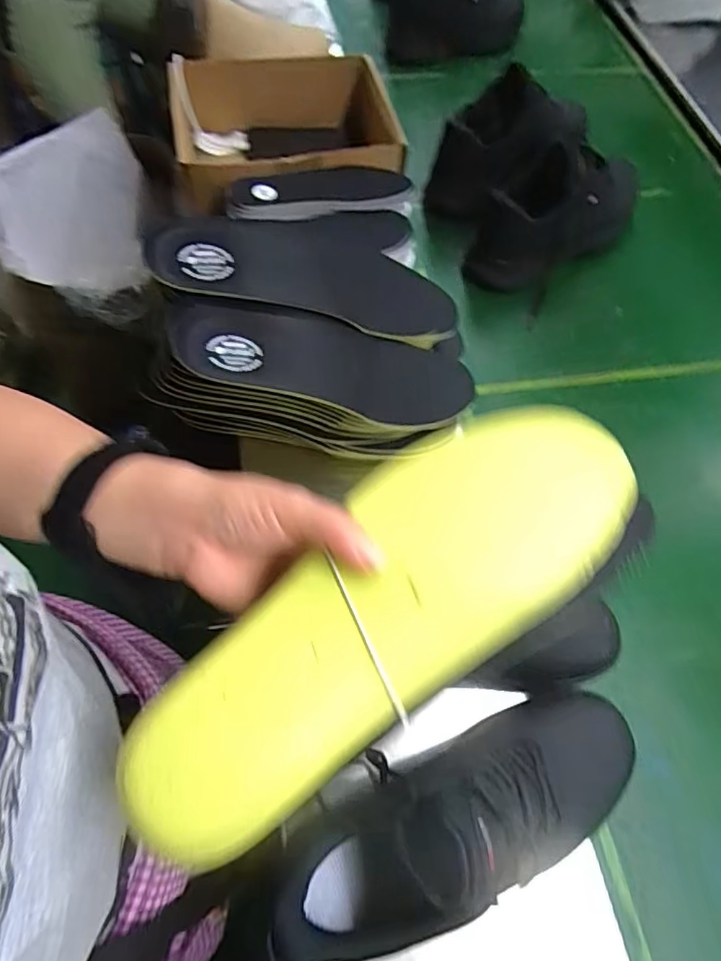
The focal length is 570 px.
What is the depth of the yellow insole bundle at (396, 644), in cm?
26.2
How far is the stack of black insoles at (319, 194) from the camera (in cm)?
67.5
